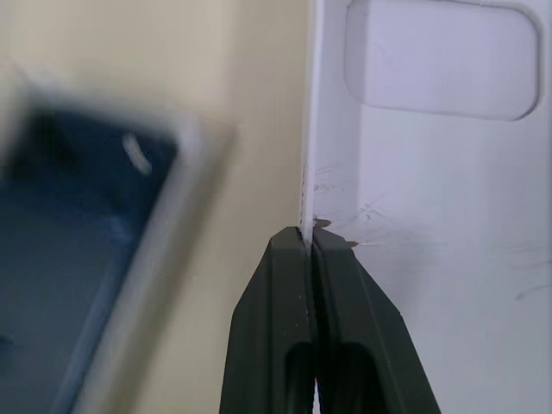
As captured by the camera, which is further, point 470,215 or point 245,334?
point 470,215

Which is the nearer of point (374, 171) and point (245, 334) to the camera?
point (245, 334)

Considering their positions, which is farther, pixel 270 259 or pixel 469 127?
pixel 469 127

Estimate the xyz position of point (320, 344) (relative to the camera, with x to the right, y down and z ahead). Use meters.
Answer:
(0.009, 0.026, 0.064)

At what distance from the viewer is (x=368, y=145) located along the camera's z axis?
0.377ft

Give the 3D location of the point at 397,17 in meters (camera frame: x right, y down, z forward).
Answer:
(0.044, -0.066, 0.118)

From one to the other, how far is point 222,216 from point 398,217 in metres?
0.062

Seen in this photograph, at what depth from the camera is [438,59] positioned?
0.120m

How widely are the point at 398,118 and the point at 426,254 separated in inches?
1.86

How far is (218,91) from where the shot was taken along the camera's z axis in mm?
133

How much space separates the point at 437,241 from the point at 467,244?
0.033ft

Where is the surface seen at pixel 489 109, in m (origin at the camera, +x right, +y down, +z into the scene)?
(0.077, -0.034, 0.119)

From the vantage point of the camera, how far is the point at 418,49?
120 mm

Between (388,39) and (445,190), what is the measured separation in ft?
0.184

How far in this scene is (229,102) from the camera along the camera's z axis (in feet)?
0.428

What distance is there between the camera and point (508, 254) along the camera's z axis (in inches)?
4.42

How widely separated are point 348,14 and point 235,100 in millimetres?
50

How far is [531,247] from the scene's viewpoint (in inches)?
4.44

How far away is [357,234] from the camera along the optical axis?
0.110 metres

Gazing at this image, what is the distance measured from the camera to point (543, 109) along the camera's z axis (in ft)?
0.392

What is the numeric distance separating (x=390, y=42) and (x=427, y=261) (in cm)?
7.7
